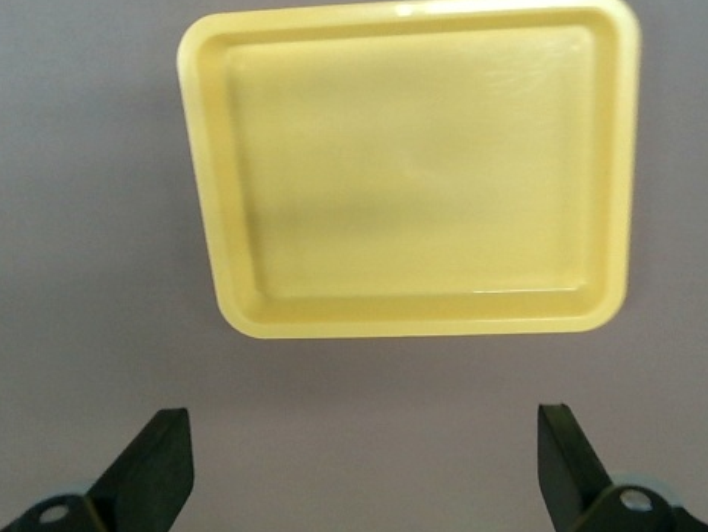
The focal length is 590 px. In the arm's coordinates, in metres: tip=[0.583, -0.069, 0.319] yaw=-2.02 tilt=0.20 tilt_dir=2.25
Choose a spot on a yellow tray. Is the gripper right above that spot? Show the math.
Yellow tray: at (411, 165)
Spot straight below the gripper: (420, 159)
Gap right in the image ≈ -0.007 m
Gap up in the image ≈ -0.006 m
Image right, in the arm's axes = (cos(yaw), sin(yaw)) = (cos(-2.02), sin(-2.02)) = (-0.434, -0.901)
Image up, in the arm's axes = (-sin(yaw), cos(yaw)) = (0.901, -0.434)
Move = gap right * image right + gap up * image up = -0.007 * (-0.434, -0.901) + (-0.006) * (0.901, -0.434) = (-0.002, 0.009) m
Goal = tip + move = (0.583, -0.069) + (-0.002, 0.009) = (0.581, -0.060) m
Length of the move = sqrt((-0.002)^2 + 0.009^2) = 0.009 m
Lined up (within 0.02 m)? 0.009 < 0.02, so yes
